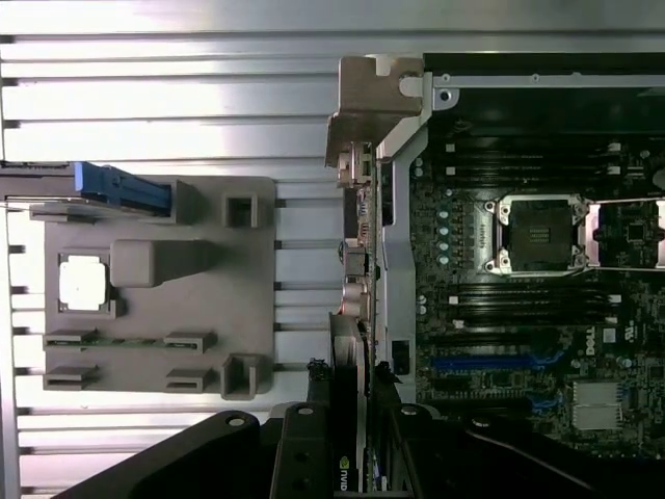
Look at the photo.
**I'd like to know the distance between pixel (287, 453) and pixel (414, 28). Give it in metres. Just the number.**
0.407

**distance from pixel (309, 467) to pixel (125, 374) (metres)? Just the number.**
0.376

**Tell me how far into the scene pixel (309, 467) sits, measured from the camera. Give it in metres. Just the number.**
0.080

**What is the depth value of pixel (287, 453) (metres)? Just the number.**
0.085

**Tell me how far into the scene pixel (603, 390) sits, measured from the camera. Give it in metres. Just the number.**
0.377

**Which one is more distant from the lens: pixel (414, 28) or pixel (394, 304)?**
pixel (414, 28)

